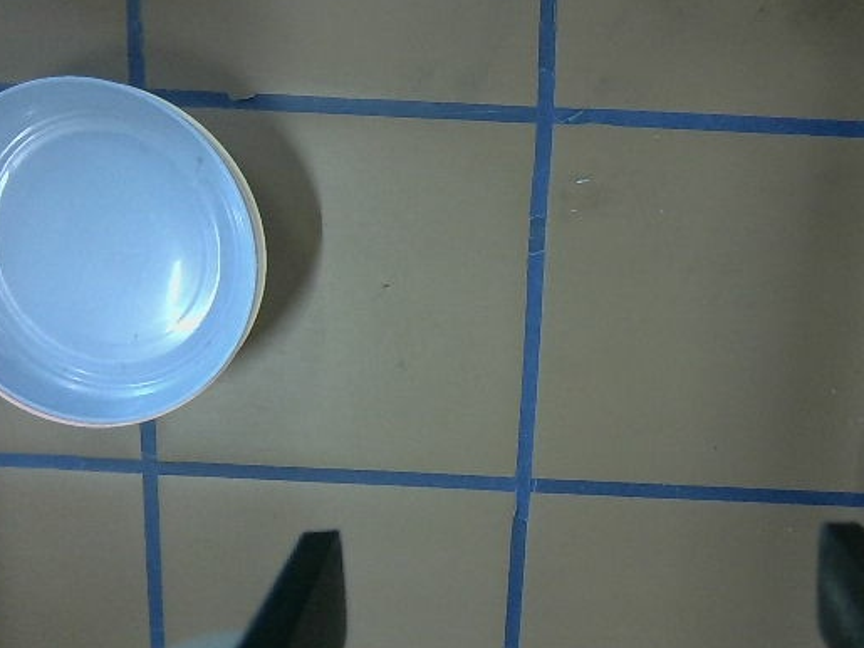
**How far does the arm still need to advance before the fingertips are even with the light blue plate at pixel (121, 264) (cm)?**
Approx. 32 cm

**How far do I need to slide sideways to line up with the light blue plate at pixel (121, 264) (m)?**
0.26 m to the left

